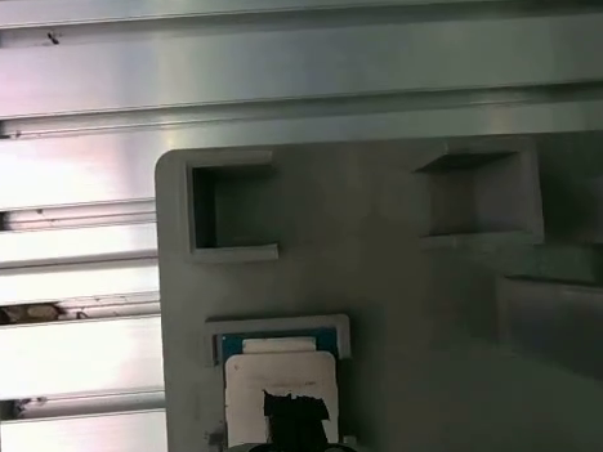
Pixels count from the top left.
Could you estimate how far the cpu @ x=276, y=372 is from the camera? about 19.6 cm
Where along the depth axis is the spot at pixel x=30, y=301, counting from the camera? about 20.8 cm
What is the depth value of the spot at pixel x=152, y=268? about 21.2 cm
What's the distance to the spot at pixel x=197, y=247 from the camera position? about 17.4 cm
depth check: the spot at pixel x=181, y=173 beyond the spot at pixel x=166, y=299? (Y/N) N
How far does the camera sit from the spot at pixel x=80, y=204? about 21.0 cm
